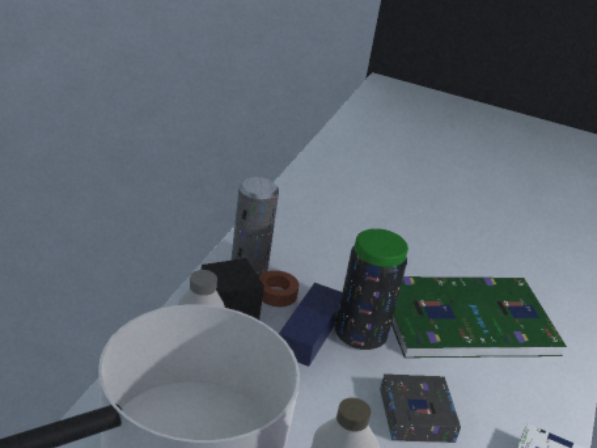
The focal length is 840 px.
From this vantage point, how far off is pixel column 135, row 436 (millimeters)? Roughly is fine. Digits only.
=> 769
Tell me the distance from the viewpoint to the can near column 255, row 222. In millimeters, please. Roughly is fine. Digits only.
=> 1110
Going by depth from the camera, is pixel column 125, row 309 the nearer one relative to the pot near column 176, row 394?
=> No
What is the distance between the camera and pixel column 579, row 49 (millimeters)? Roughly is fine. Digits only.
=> 1665
